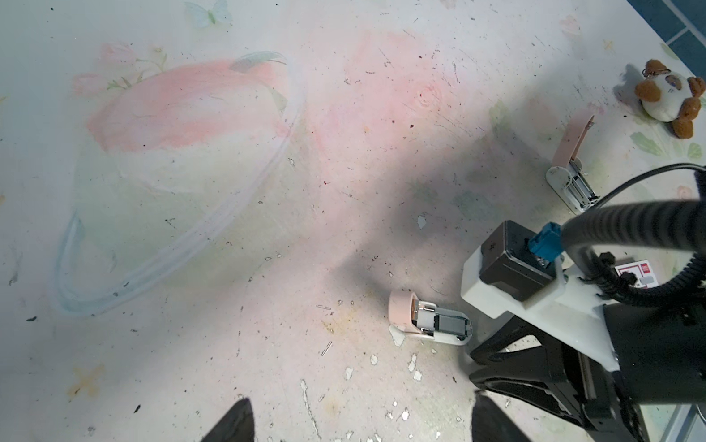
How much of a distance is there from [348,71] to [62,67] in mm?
253

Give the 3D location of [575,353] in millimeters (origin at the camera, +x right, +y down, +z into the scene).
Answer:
(140, 77, 181)

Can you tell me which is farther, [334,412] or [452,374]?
[452,374]

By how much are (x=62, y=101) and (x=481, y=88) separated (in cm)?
41.4

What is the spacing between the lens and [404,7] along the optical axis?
1.250 ft

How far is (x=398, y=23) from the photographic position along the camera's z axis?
1.220 feet

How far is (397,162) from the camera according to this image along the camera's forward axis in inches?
12.29

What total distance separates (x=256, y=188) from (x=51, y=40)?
8.44 inches

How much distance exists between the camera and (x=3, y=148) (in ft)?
0.802

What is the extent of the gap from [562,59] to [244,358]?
20.28 inches

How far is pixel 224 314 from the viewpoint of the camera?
238 millimetres

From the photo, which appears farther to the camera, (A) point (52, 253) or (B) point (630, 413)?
(A) point (52, 253)

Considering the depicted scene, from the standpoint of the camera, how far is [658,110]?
1.303 ft

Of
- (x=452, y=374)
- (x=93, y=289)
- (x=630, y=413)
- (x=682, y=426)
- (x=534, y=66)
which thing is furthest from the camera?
(x=534, y=66)

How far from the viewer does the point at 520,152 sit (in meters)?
0.351

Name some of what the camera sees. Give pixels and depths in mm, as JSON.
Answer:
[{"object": "small plush toy", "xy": [668, 96], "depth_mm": 386}, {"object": "stapler", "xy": [426, 322], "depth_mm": 240}]

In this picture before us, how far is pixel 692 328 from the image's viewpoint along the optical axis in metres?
0.145

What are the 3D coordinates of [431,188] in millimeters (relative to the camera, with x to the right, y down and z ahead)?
(82, -30, 311)
